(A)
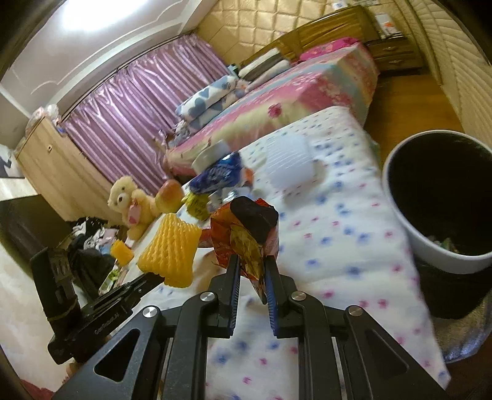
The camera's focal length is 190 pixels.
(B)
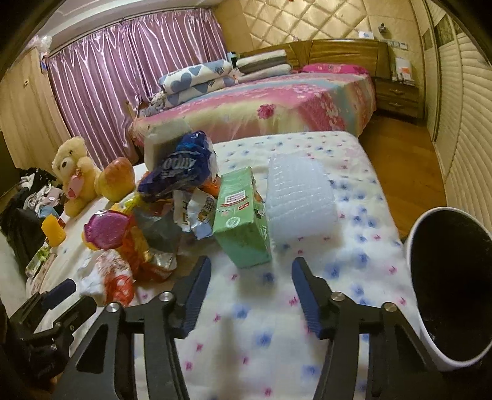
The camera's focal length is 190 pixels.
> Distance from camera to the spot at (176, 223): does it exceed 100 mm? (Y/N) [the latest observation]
Y
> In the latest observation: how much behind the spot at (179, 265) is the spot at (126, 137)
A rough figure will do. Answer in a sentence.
How much farther the spot at (126, 137) is than the spot at (179, 265) from the camera: 1727 mm.
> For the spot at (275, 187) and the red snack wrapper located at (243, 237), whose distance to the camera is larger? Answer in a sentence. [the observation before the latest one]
As for the spot at (275, 187) and the red snack wrapper located at (243, 237), the farther away is the spot at (275, 187).
